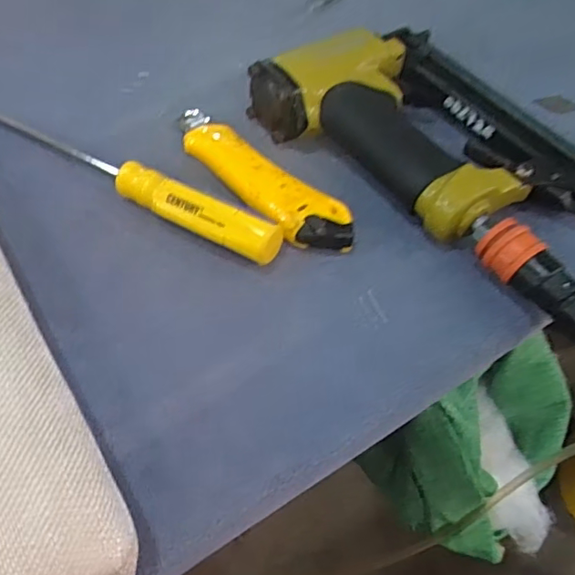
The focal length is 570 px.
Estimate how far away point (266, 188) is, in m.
0.351
